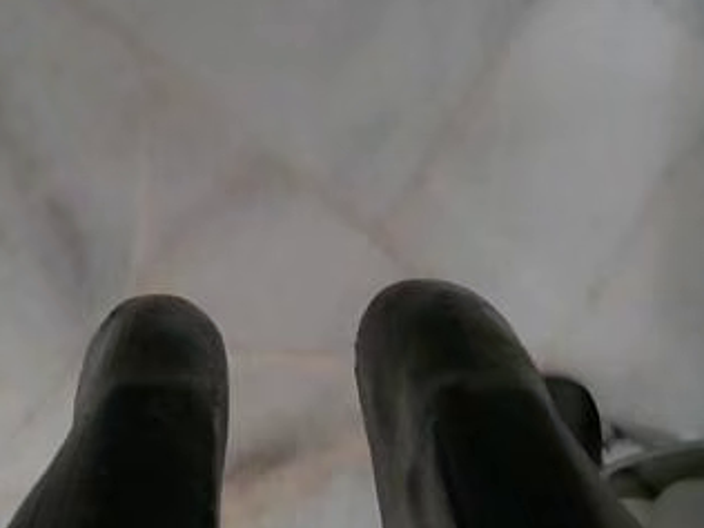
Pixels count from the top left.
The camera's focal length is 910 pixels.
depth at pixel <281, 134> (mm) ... 666
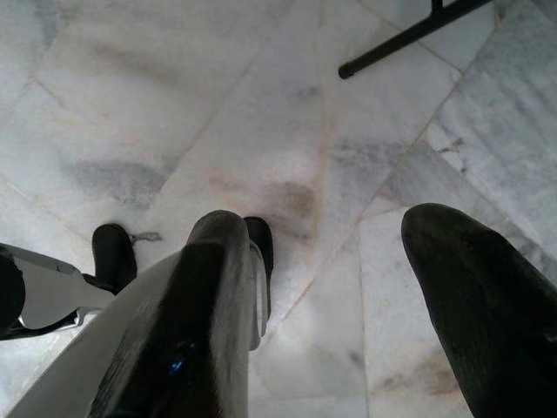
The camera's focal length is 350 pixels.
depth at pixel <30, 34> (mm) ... 654
